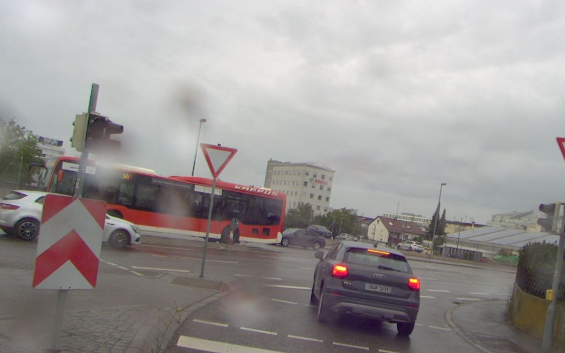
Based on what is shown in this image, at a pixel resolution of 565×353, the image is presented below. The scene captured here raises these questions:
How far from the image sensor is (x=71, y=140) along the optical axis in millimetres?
8890

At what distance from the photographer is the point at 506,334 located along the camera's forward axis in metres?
10.9

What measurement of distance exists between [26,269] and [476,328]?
952cm

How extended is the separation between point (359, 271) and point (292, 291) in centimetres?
469

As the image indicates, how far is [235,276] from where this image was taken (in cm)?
1417

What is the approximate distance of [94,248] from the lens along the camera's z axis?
4497 mm

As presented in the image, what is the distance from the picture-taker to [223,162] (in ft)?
38.1

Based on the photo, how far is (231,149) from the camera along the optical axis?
11644 mm

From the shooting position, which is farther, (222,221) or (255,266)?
(222,221)

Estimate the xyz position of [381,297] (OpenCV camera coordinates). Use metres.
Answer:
(1.69, 1.99, 8.37)

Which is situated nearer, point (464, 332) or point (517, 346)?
point (464, 332)

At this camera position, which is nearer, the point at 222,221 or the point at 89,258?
the point at 89,258

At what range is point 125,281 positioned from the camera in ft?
34.1

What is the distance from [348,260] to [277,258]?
1461 cm

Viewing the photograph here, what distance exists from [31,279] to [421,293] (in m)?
6.62

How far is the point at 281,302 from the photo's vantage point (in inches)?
414

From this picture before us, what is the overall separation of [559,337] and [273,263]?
502 inches

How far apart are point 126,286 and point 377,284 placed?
4.57 m

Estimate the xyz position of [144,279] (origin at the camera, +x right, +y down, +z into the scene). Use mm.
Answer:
(-2907, 2123, 11003)

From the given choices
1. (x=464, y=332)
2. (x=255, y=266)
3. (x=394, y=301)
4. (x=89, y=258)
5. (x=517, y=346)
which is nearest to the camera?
(x=89, y=258)

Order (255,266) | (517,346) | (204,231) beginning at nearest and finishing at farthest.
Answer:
1. (517,346)
2. (255,266)
3. (204,231)

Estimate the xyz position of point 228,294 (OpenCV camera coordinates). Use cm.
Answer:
(-111, 239, 1061)

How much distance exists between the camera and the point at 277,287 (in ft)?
43.8
